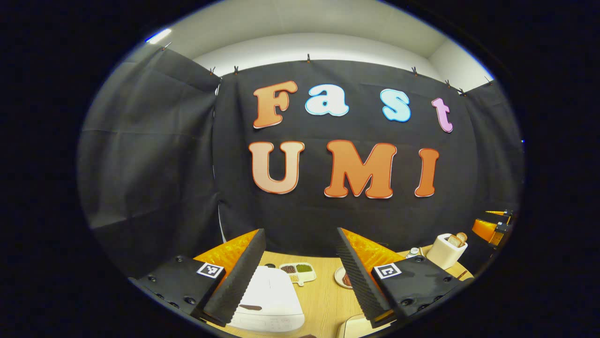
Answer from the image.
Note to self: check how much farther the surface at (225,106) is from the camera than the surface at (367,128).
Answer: 8.4 inches
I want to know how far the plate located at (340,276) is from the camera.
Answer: 19.7 inches
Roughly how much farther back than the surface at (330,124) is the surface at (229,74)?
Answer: 6.6 inches
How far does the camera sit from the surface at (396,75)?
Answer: 23.9 inches
